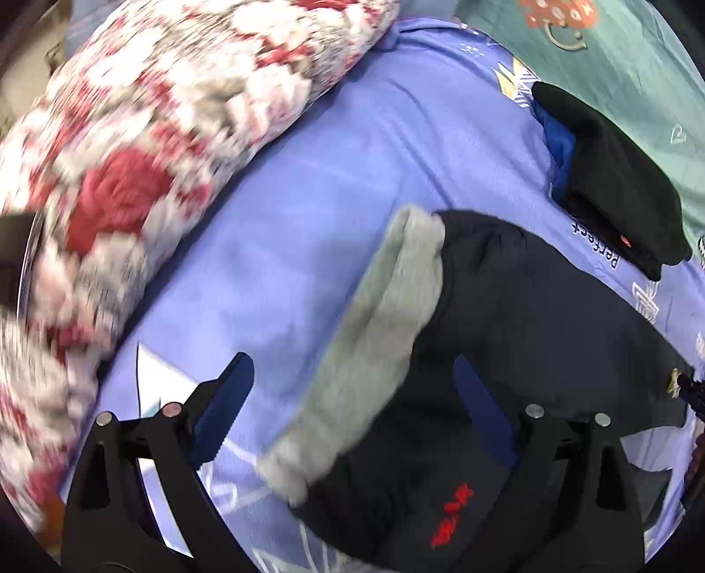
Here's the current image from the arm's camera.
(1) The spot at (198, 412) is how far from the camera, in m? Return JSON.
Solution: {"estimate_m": 0.065}
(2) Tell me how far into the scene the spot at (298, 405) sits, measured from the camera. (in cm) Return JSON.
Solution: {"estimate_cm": 17.4}
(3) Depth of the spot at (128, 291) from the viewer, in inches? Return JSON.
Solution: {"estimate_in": 5.4}
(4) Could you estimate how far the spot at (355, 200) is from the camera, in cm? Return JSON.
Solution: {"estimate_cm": 23.4}
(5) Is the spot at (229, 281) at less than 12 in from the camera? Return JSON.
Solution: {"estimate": true}
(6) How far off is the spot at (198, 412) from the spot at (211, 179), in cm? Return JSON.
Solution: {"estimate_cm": 16.1}
